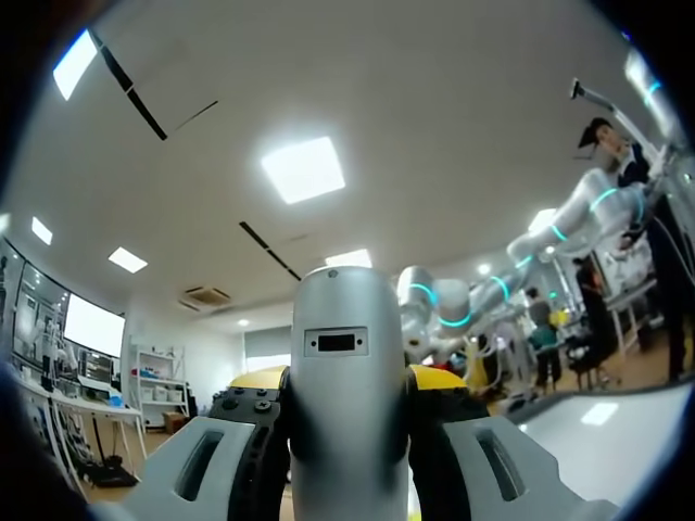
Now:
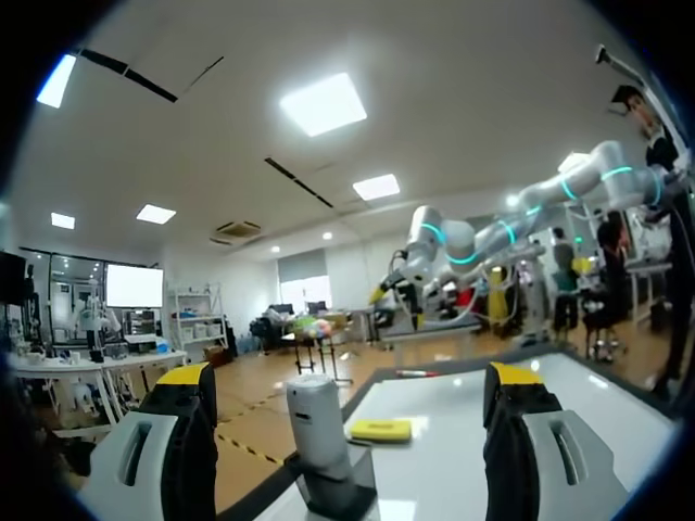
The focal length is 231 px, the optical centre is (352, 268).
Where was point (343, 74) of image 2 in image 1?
[326, 138]
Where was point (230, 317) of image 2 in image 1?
[193, 386]
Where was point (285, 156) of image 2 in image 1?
[260, 222]
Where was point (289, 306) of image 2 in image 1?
hidden
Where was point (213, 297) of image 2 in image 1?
[176, 362]
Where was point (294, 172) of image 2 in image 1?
[268, 240]
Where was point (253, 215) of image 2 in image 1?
[223, 283]
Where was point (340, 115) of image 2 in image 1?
[318, 183]
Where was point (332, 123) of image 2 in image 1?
[310, 190]
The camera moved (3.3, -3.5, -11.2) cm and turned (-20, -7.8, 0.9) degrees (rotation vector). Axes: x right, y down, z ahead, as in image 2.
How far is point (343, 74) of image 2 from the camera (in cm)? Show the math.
Same point in image 1: (326, 138)
Lens distortion: too large to triangulate
Depth by eye ≈ 124.8 cm
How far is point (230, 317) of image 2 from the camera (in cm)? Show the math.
Same point in image 1: (193, 386)
Lens distortion: too large to triangulate
Depth by eye ≈ 467.8 cm
